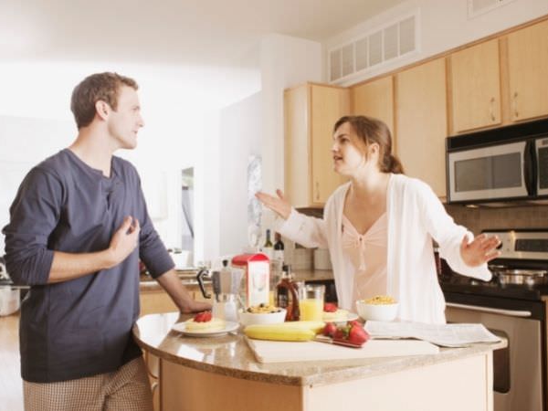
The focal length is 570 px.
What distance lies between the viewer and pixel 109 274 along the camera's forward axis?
157cm

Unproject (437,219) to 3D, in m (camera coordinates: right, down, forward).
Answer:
(0.58, 0.05, 2.04)

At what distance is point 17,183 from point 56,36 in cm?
479

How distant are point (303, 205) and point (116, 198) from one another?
2.78m

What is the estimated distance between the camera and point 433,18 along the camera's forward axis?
3817 mm

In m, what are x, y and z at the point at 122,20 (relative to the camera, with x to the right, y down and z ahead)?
(-1.18, -1.44, 4.41)

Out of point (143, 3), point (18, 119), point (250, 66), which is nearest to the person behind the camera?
point (143, 3)

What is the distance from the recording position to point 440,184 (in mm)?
3651

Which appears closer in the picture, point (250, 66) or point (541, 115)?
point (541, 115)

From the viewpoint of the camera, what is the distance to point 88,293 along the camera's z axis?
1.53m

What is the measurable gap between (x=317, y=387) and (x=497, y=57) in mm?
2733

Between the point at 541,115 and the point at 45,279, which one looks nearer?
the point at 45,279

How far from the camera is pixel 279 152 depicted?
454 centimetres

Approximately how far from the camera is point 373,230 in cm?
217

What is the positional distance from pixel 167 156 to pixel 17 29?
5054mm

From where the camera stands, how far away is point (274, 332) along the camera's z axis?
1427 millimetres

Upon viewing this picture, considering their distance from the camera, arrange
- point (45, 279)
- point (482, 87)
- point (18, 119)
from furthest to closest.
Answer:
1. point (18, 119)
2. point (482, 87)
3. point (45, 279)

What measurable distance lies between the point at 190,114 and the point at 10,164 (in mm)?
3040

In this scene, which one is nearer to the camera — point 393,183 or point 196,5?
point 393,183

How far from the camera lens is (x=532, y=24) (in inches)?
123

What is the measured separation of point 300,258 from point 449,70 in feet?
6.13

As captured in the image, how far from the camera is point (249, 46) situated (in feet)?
16.4

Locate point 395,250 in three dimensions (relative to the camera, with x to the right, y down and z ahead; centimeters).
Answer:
(44, 17, 209)
